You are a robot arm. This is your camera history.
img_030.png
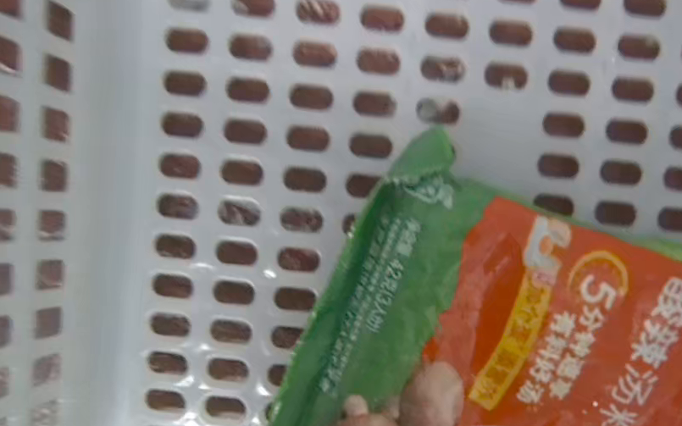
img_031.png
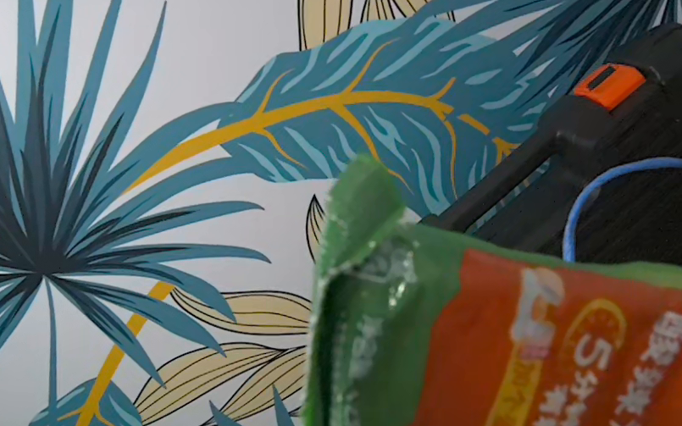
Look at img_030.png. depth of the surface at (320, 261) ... 0.14 m
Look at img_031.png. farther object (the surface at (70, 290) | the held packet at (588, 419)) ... the surface at (70, 290)
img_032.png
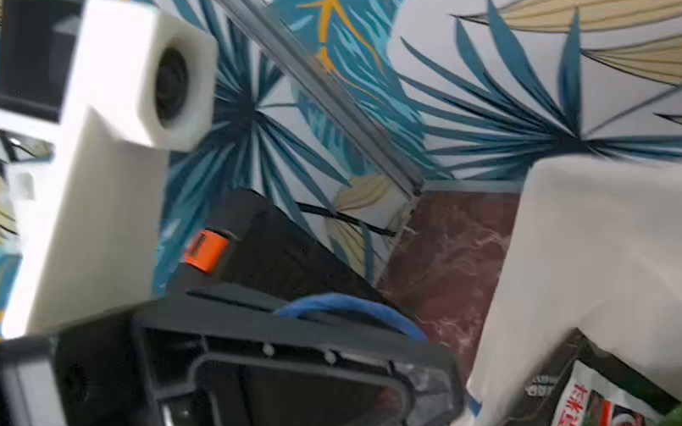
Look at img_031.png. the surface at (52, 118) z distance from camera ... 0.53 m
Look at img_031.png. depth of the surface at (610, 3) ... 0.61 m
